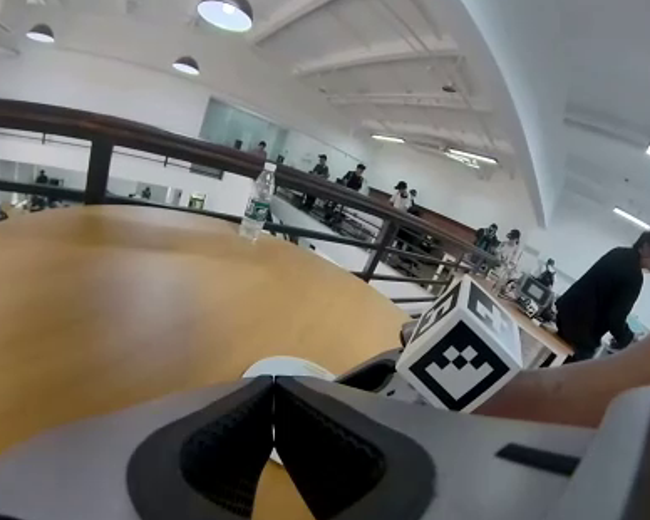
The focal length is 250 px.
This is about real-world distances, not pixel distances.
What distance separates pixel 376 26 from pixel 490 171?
4279 millimetres

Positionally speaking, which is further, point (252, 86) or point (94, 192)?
point (252, 86)

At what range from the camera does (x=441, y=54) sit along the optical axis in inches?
118.59

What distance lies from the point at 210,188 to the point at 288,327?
5.606 metres

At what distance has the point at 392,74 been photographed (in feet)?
14.232

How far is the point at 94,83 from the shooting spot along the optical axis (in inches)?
124.94

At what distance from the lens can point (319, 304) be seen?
1.772 ft

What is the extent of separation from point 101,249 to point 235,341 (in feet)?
1.041

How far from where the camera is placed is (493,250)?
4.857 meters

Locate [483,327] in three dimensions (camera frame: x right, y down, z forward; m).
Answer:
(0.104, 0.044, 0.156)

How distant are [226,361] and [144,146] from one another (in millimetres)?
648

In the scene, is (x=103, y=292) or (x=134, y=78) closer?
(x=103, y=292)

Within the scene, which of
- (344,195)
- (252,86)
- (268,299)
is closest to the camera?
(268,299)

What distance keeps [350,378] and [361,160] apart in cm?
730.7

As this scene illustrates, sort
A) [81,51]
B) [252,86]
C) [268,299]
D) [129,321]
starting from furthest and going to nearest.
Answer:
[252,86]
[81,51]
[268,299]
[129,321]

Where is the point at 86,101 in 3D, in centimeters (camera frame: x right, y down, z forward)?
(-479.2, -337.0, 323.0)

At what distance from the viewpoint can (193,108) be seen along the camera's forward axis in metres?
4.804

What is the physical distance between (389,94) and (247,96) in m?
3.354

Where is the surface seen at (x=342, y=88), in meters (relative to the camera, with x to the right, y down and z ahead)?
(0.584, -4.248, 5.630)

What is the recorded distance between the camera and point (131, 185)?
4.176 m

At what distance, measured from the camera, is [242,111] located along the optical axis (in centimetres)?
561.2

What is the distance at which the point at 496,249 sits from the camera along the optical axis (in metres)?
4.834

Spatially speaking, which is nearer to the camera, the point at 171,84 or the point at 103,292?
the point at 103,292
